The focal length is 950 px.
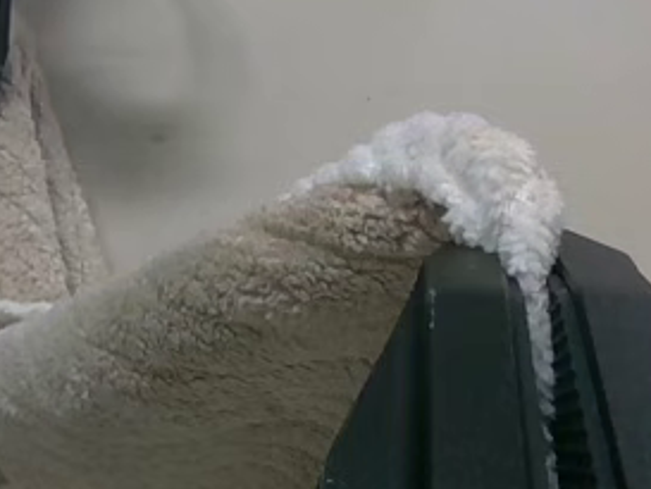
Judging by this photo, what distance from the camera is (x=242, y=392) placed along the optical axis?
0.13 metres

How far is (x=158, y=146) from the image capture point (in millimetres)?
412

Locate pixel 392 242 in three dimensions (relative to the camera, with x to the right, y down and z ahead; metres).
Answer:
(0.007, 0.000, 0.101)

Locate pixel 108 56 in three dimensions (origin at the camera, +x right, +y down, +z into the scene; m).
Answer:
(-0.098, -0.086, 0.433)

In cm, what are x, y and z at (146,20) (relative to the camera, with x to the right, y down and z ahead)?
(-8.6, -10.9, 45.6)

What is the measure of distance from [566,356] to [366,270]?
0.04m

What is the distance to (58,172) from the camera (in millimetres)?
386

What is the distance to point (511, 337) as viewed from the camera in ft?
0.24

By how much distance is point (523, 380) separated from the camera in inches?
2.79

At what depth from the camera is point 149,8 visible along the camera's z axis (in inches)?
18.13

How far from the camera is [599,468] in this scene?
6.4 centimetres

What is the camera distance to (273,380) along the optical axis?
12.4 cm

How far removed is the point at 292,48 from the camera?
47.9cm
